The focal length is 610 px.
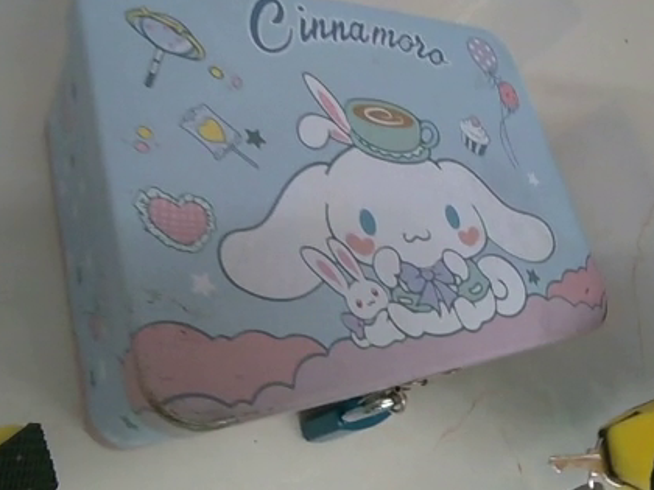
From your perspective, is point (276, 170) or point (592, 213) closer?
point (276, 170)

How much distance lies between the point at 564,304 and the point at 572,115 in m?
0.237

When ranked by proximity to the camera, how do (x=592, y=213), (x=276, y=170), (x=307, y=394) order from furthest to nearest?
(x=592, y=213)
(x=276, y=170)
(x=307, y=394)

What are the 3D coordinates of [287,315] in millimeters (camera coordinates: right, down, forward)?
(-10, 17, 154)

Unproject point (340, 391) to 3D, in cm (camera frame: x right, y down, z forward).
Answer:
(0.3, 3.6, 15.4)

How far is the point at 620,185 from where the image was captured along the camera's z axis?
0.403 metres

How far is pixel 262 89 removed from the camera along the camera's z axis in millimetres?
176

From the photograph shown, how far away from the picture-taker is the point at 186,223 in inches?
5.88

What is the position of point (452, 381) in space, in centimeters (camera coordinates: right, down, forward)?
(5.5, 6.0, 26.9)

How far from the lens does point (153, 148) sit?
0.152m

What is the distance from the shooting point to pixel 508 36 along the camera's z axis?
0.403 m

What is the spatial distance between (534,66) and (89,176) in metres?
0.337

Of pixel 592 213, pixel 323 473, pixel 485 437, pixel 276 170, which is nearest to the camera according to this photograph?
pixel 276 170

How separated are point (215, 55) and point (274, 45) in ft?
0.070

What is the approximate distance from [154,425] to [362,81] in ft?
0.402

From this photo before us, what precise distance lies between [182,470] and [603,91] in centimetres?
39.5

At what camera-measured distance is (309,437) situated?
0.730 ft

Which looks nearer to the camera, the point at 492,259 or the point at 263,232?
the point at 263,232

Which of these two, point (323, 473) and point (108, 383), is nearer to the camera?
point (108, 383)

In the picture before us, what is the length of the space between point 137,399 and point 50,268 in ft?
0.291

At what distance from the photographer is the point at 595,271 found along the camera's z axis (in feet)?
0.745

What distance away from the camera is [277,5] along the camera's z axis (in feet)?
0.629

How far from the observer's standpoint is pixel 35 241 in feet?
0.665
